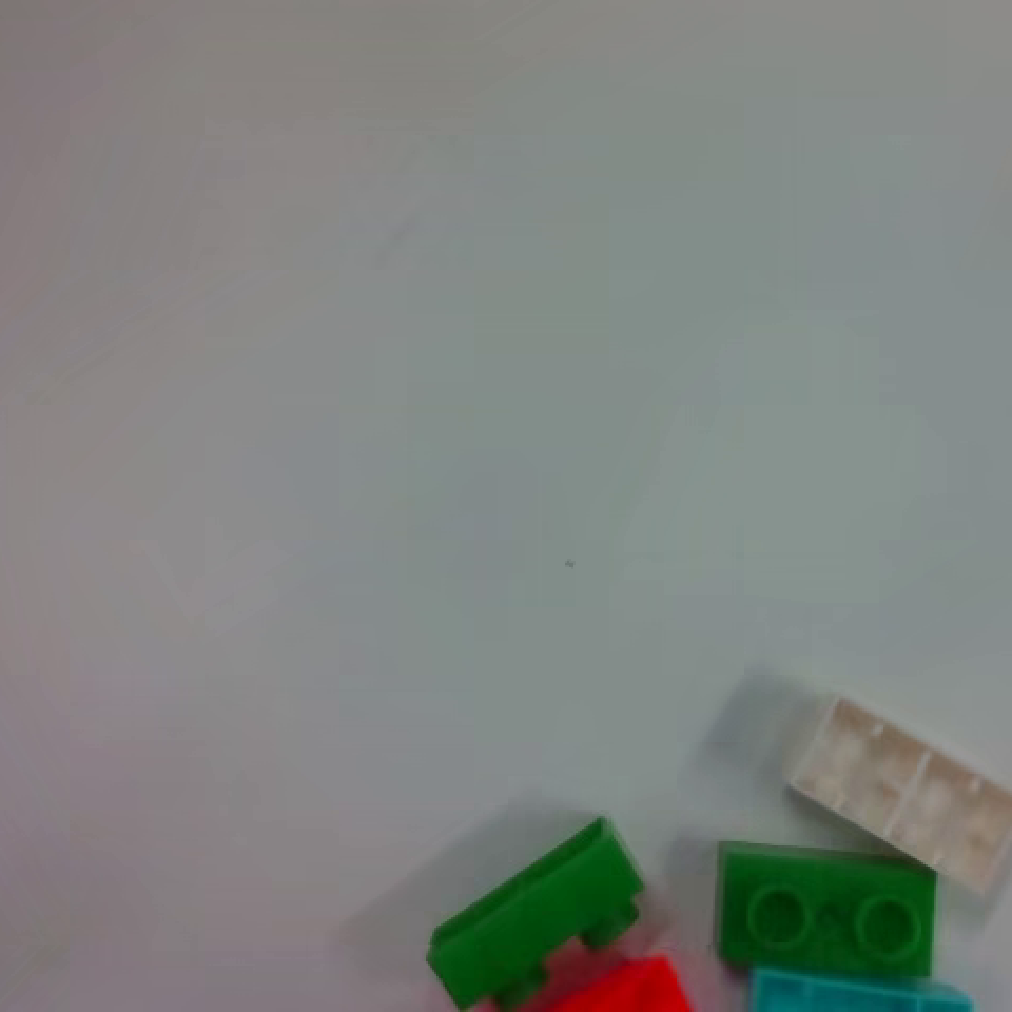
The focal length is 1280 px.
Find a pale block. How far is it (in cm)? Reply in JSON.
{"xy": [909, 787], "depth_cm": 18.8}
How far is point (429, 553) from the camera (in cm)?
20.2
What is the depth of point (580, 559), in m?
0.202
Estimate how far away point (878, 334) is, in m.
0.205
